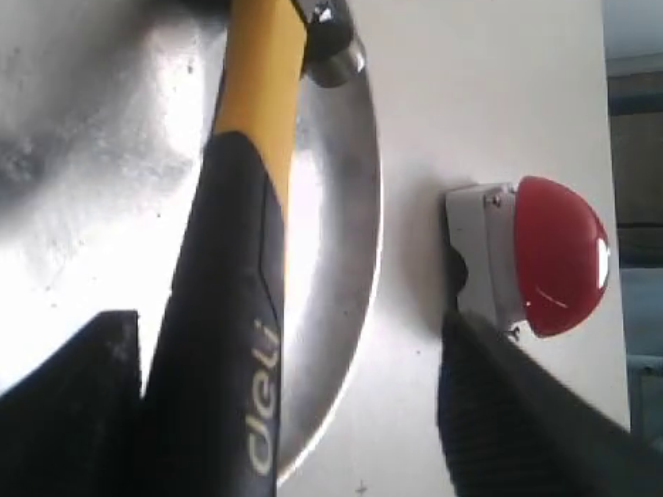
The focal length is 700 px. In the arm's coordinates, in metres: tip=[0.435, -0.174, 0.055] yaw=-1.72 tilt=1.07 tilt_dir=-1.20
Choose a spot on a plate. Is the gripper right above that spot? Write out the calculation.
Plate: at (51, 64)
Going straight down, the gripper lands at: (28, 331)
Gap right in the image: about 0.005 m
Gap up in the image: about 0.062 m
Image right, in the arm's axes = (cos(yaw), sin(yaw)) = (cos(-1.72), sin(-1.72)) = (-0.149, -0.989)
Image up, in the arm's axes = (-sin(yaw), cos(yaw)) = (0.989, -0.149)
Move = gap right * image right + gap up * image up = 0.005 * (-0.149, -0.989) + 0.062 * (0.989, -0.149) = (0.061, -0.014) m
New position = tip + move = (0.435, -0.174) + (0.061, -0.014) = (0.496, -0.188) m
Distance to move = sqrt(0.061^2 + (-0.014)^2) = 0.063 m
Lined up (within 0.02 m)? 0.063 >= 0.02, so no
